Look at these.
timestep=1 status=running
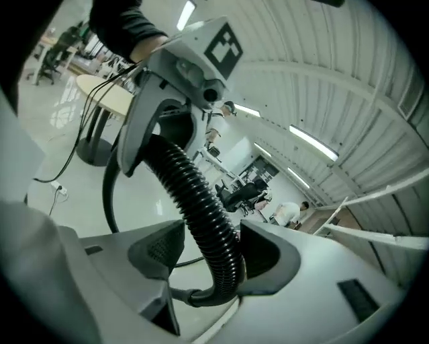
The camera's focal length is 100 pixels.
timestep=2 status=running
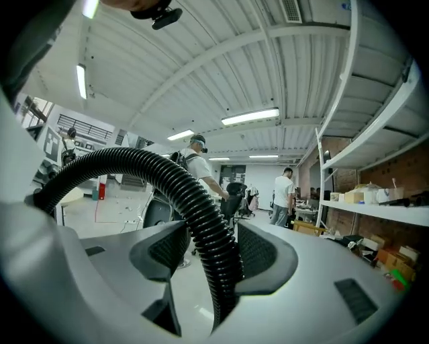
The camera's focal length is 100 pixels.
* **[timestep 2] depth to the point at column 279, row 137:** 2.99m
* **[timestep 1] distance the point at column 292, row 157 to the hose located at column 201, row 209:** 4.86m
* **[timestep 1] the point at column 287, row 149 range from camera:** 3.52m
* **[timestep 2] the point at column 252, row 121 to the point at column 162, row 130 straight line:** 3.23m
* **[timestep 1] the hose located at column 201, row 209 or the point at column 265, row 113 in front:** The hose located at column 201, row 209
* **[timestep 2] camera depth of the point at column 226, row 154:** 5.25m
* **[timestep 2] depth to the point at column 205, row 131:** 3.46m
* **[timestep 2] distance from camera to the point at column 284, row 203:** 1.82m
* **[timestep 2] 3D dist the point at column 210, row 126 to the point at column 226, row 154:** 2.30m
